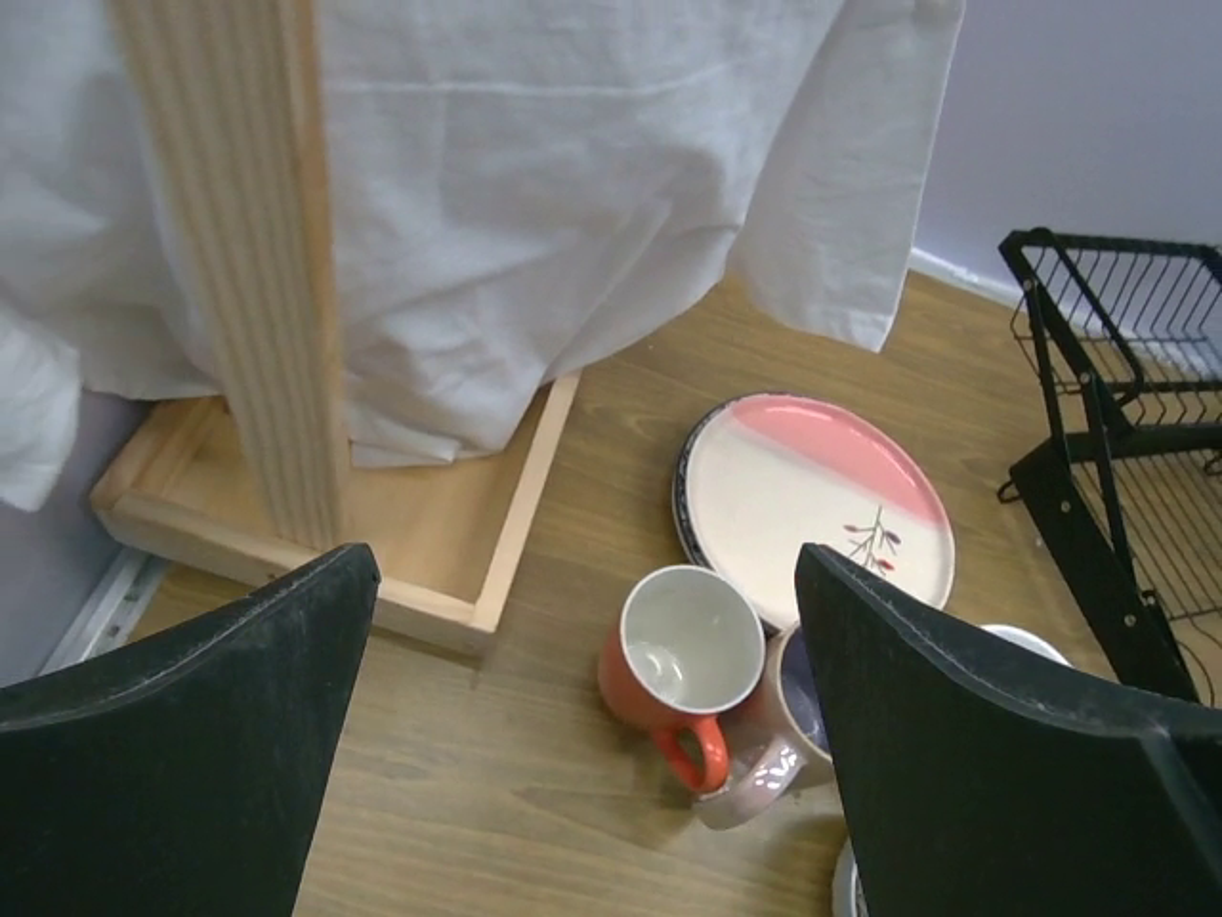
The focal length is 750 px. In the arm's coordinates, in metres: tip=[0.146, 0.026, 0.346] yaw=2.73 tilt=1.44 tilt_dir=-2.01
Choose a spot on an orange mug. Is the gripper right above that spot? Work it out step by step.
Orange mug: pixel (680, 660)
Where the gripper would land: (461, 802)
Error right in the picture ≈ 0.130 m
Error up in the picture ≈ 0.087 m
Picture right, in the arm's axes = (cos(yaw), sin(yaw)) = (cos(2.73), sin(2.73)) = (-0.916, 0.400)
Picture up, in the arm's axes = (-sin(yaw), cos(yaw)) = (-0.400, -0.916)
Move = error right × picture right + error up × picture up = 0.130 × (-0.916, 0.400) + 0.087 × (-0.400, -0.916) = (-0.154, -0.028) m
New position = tip + move = (0.146, 0.026) + (-0.154, -0.028) = (-0.008, -0.002) m
Distance to move = √((-0.154)² + (-0.028)²) = 0.157 m
Lined up (within 0.02 m)? 0.157 ≥ 0.02, so no
